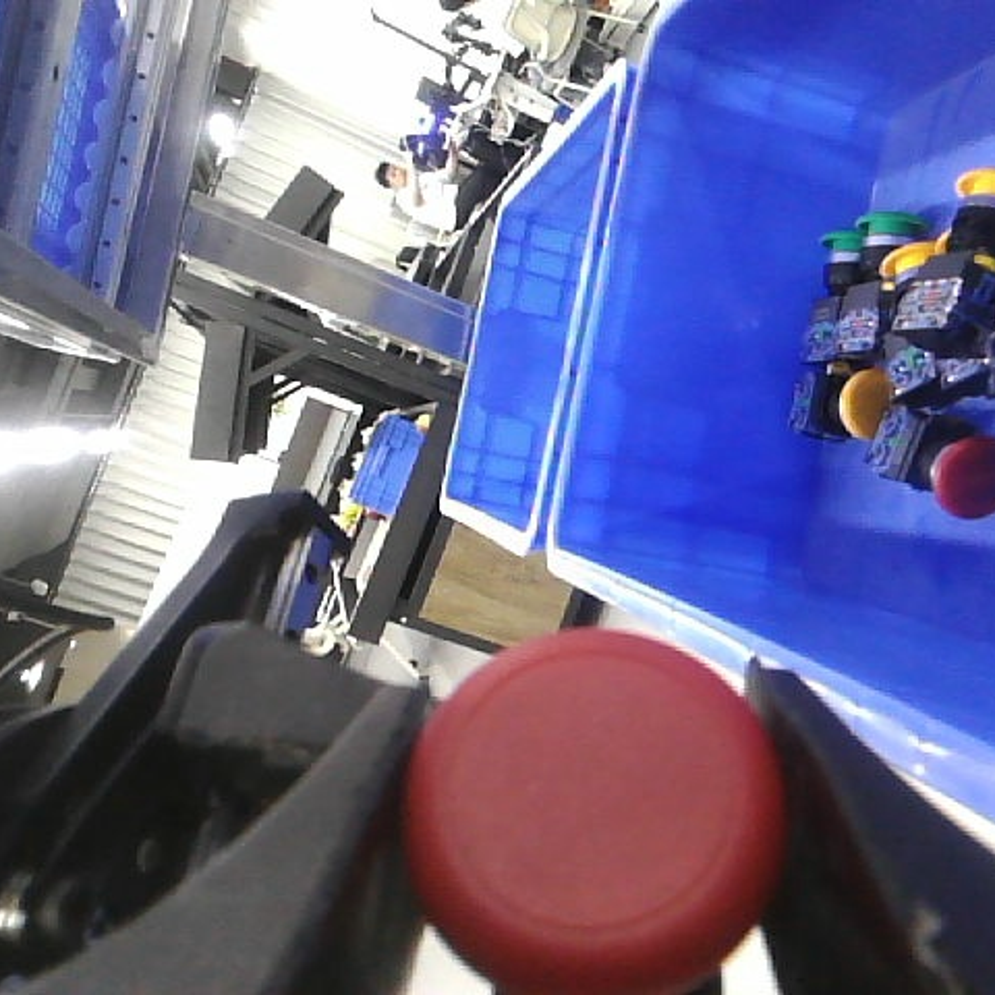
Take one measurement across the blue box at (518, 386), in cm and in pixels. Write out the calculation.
Real size ≈ 32.3 cm
Edges: (489, 535), (570, 123)
Apparent size = √((570 - 489)² + (535 - 123)²) = 420 px
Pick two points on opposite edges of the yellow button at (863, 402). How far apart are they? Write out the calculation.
Real size ≈ 3.6 cm
Edges: (850, 430), (880, 369)
Apparent size = √((880 - 850)² + (430 - 369)²) = 68 px
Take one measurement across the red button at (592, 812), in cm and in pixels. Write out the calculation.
Real size ≈ 3.6 cm
Edges: (405, 812), (782, 812)
Apparent size = 782 - 405 = 377 px
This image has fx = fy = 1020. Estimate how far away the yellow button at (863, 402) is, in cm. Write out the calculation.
Distance = focal length · real size / apparent size = 1020 · 3.6 / 68 = 54.0 cm
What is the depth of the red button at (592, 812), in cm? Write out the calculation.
Distance = focal length · real size / apparent size = 1020 · 3.6 / 377 = 9.7 cm
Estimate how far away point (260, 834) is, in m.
0.082
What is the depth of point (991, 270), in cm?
44.3
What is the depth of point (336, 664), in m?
0.161
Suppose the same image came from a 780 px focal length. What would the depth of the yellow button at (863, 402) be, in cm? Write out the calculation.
Distance = focal length · real size / apparent size = 780 · 3.6 / 68 = 41.3 cm
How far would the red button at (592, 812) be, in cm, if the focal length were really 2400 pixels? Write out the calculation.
Distance = focal length · real size / apparent size = 2400 · 3.6 / 377 = 22.9 cm
